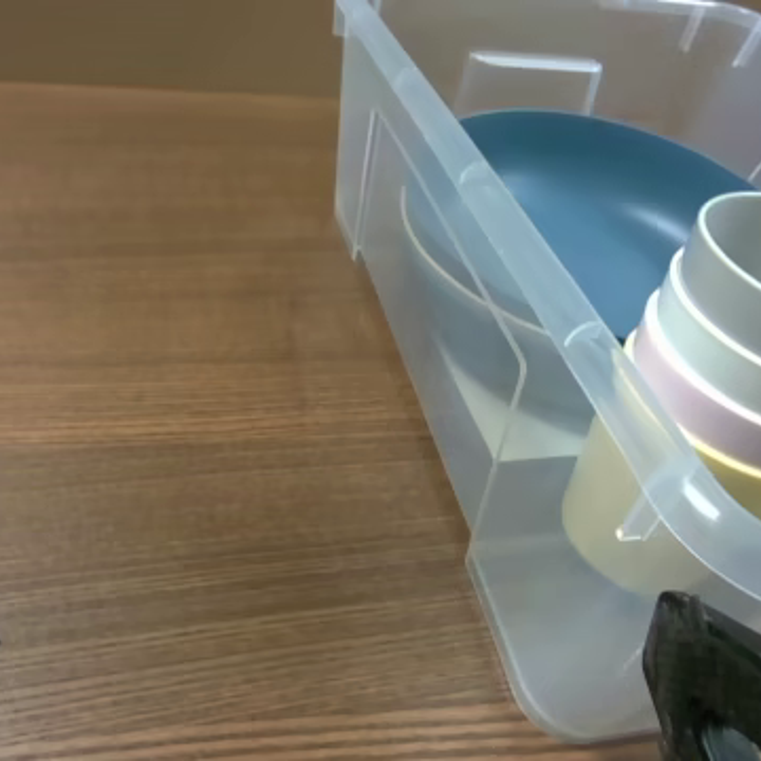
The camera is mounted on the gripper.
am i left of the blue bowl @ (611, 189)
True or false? True
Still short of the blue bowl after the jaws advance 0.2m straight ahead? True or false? True
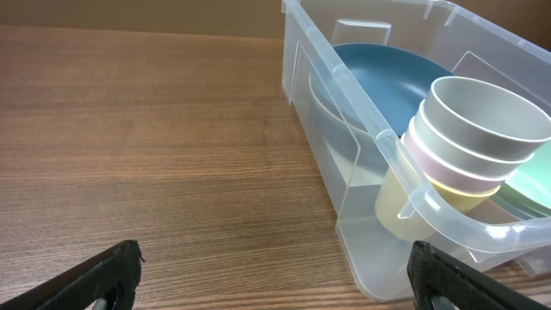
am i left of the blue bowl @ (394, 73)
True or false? True
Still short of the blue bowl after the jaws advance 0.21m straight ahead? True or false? True
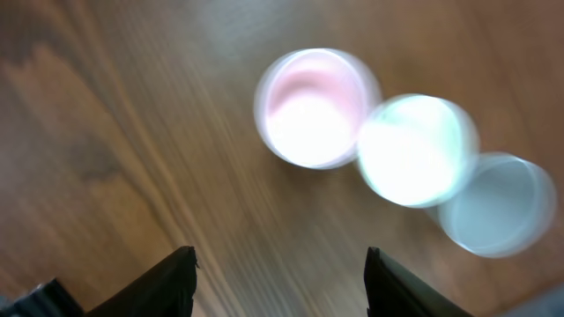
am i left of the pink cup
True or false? True
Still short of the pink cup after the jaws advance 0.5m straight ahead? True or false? False
